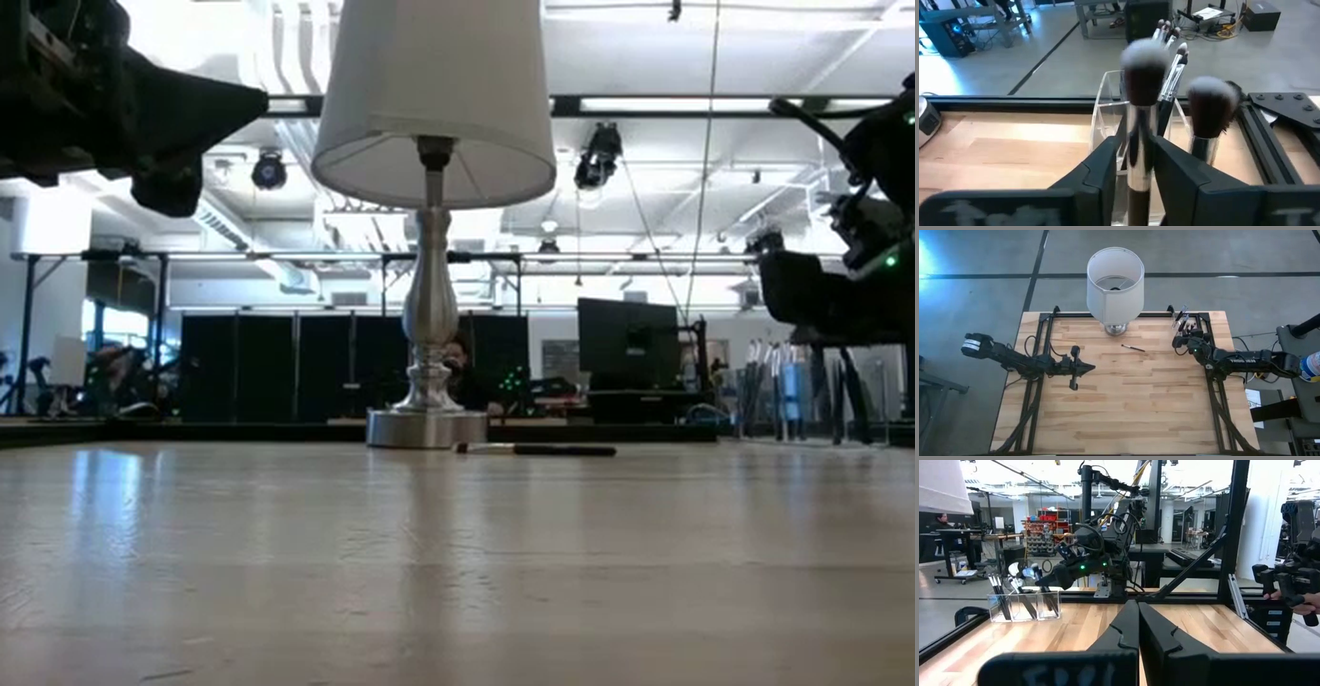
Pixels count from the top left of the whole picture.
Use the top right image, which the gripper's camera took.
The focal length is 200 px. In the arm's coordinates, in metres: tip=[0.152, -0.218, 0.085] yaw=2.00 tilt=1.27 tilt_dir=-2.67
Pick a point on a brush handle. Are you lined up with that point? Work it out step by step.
Brush handle: pixel (1138, 150)
Where the gripper would land if it went straight down: (1138, 145)
Offset right in the image ≈ 0.000 m
Offset up in the image ≈ -0.014 m
Image right, in the arm's axes = (cos(yaw), sin(yaw)) = (cos(2.00), sin(2.00)) = (-0.416, 0.909)
Image up, in the arm's axes = (-sin(yaw), cos(yaw)) = (-0.909, -0.416)
Move = offset right × image right + offset up × image up = 0.000 × (-0.416, 0.909) + (-0.014) × (-0.909, -0.416) = (0.013, 0.006) m
New position = tip + move = (0.152, -0.218) + (0.013, 0.006) = (0.165, -0.212) m
Distance to move = √(0.013² + 0.006²) = 0.014 m
Lined up (within 0.02 m)? 0.014 < 0.02, so yes
